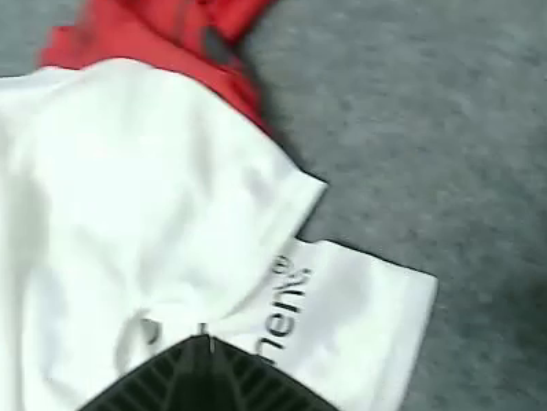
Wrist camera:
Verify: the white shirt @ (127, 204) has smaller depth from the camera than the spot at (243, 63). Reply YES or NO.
YES.
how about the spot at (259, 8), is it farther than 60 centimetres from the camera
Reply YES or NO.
NO.
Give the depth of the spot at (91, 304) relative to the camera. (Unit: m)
0.290 metres from the camera.
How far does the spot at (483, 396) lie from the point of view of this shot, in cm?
28.0 centimetres or so.
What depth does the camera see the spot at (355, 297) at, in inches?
11.9 inches, roughly.
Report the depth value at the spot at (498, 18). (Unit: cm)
About 35.9 centimetres.
